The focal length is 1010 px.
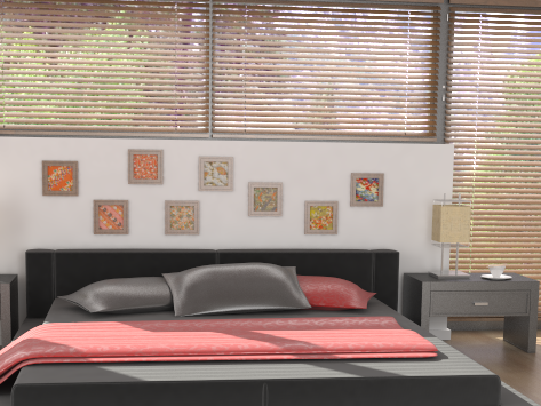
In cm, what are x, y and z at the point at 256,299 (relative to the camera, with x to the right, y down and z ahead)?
(-7, 50, 521)

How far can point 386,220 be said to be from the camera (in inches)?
242

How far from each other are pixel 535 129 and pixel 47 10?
3.10 metres

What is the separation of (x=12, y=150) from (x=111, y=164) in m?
0.56

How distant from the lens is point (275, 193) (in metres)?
6.03

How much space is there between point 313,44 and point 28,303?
2319mm

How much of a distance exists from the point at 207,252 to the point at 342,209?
88 centimetres

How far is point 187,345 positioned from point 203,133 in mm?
2377

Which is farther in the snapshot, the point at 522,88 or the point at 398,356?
the point at 522,88

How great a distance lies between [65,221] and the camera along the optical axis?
5.88 metres

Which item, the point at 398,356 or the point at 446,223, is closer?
the point at 398,356

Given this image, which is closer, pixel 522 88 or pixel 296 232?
pixel 296 232

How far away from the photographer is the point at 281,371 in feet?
12.8

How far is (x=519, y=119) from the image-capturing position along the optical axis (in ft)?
21.3

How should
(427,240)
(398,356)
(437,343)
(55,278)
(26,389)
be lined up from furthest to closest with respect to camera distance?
(427,240) > (55,278) > (437,343) > (398,356) > (26,389)

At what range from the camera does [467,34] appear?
649cm

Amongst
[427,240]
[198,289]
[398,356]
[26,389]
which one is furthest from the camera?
[427,240]

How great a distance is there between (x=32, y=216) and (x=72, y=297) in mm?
783

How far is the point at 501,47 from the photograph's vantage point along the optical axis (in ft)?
21.4

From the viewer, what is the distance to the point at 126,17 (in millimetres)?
6197

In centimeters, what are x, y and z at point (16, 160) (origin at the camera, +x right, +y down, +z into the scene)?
(-144, -24, 582)

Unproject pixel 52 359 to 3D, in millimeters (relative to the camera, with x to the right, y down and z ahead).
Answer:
(-857, 615, 3952)

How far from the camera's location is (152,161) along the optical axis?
5.93 metres
